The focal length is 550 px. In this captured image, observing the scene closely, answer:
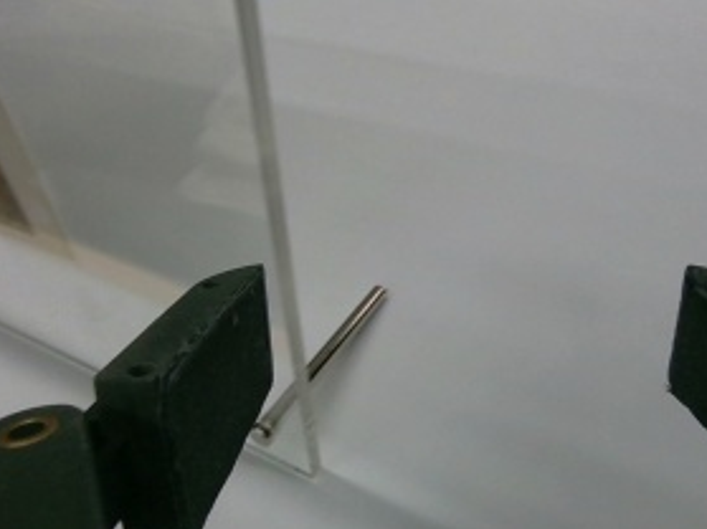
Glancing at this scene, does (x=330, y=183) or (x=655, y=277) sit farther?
(x=330, y=183)

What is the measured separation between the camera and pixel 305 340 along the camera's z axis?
7.65 inches

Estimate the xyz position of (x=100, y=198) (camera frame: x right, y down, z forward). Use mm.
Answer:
(-114, -30, 266)

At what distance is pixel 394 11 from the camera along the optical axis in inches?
14.24

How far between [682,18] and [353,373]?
303 mm

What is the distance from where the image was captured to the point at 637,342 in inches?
6.75

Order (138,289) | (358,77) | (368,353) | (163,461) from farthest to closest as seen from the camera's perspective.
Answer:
(358,77) → (138,289) → (368,353) → (163,461)

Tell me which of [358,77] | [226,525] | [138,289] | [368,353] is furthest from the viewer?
[358,77]

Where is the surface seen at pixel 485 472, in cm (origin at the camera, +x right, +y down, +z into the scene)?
(3.8, 5.9, 15.4)

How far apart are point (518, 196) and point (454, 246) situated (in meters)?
0.040

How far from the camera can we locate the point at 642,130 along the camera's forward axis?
245mm

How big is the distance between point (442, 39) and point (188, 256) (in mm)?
203

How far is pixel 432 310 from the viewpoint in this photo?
19.4cm

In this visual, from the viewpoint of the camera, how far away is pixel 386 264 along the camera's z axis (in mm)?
212

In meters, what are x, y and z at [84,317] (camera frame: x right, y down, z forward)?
(-0.099, 0.020, 0.220)

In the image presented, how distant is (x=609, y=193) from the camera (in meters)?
0.220

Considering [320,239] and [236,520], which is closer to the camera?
[236,520]

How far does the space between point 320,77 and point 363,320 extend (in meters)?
0.175

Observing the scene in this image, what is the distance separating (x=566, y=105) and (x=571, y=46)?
63 mm

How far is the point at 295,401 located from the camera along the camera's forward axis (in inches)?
7.07

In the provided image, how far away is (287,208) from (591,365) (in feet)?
0.457

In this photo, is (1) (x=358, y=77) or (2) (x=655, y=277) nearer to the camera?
(2) (x=655, y=277)

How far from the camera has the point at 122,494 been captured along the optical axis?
0.232 ft
